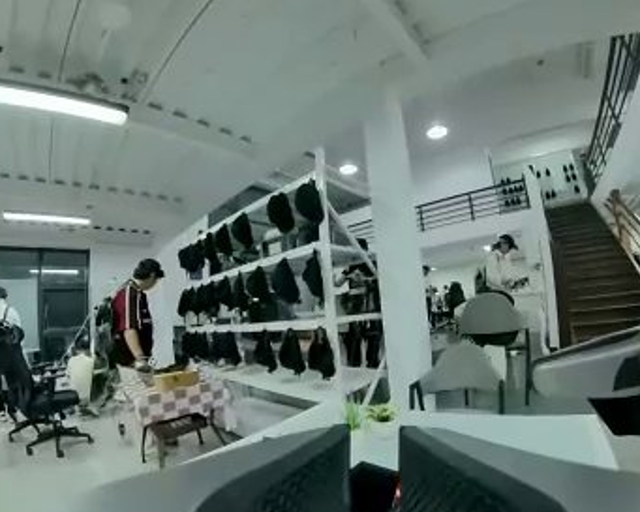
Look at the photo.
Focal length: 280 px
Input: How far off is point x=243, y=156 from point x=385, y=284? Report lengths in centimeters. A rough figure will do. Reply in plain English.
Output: Straight-line distance, point x=385, y=284 to point x=243, y=156: 198 cm.
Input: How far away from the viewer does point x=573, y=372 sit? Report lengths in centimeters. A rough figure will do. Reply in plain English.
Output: Point x=573, y=372 appears at a camera distance of 13 cm.
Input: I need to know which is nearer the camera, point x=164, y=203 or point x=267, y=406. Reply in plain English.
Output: Between point x=267, y=406 and point x=164, y=203, the nearer to the camera turns out to be point x=267, y=406.
